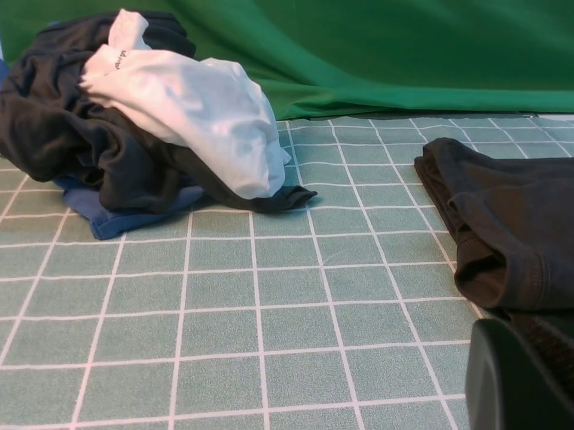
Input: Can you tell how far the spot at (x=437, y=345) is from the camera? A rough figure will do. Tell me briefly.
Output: Roughly 13 inches.
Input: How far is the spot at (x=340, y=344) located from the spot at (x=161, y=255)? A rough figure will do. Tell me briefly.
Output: About 6 inches apart.
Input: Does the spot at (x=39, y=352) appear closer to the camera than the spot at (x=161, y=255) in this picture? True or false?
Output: true
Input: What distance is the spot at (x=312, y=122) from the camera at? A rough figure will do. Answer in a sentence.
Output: That's 25 inches.
